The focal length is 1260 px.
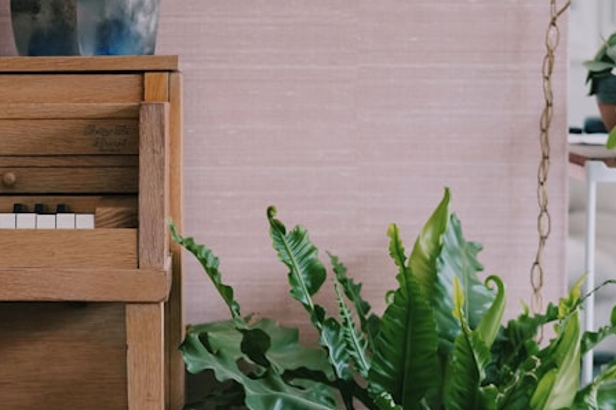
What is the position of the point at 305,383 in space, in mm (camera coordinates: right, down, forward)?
(-5, 268, 1894)

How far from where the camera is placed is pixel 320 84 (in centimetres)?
219

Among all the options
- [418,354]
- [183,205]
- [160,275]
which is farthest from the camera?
[183,205]

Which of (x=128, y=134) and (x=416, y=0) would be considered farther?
(x=416, y=0)

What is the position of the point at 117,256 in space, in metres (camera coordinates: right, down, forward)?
(-0.24, 0.06, 1.56)

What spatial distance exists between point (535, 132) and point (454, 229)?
34 cm

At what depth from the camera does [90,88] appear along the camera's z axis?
1.83 m

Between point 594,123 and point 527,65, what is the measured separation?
209 cm

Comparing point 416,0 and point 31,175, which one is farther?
point 416,0

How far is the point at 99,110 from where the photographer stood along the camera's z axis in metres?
1.70

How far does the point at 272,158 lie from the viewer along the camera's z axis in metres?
2.19

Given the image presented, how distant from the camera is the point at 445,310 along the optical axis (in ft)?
6.32

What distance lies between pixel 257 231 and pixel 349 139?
0.23 metres

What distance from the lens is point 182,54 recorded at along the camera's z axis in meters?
2.18

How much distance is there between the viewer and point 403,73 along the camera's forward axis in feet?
7.20

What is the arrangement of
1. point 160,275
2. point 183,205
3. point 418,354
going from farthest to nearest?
point 183,205
point 418,354
point 160,275

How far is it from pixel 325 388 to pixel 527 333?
0.32m

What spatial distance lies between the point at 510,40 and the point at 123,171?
802mm

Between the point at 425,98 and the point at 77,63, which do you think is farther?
the point at 425,98

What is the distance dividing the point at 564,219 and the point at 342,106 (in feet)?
1.43

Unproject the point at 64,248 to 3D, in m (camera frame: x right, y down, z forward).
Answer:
(-0.30, 0.05, 1.56)

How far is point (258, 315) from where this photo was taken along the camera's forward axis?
2.19m

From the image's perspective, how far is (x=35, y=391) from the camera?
1952mm
